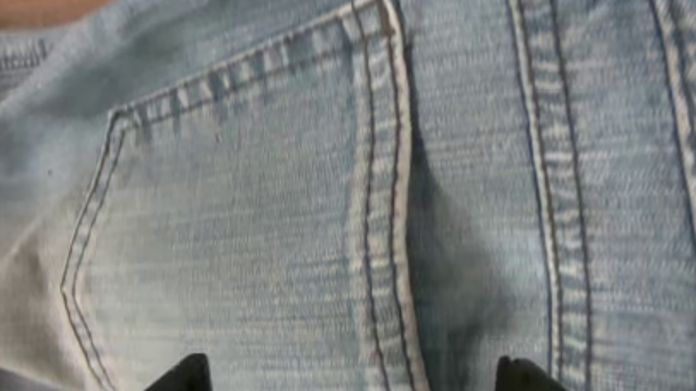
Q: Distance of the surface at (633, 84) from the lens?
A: 0.102 m.
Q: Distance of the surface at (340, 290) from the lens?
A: 0.134 m.
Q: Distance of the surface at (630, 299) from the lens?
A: 0.113 m.
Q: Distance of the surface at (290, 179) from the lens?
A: 0.143 m.
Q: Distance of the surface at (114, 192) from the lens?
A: 0.182 m.
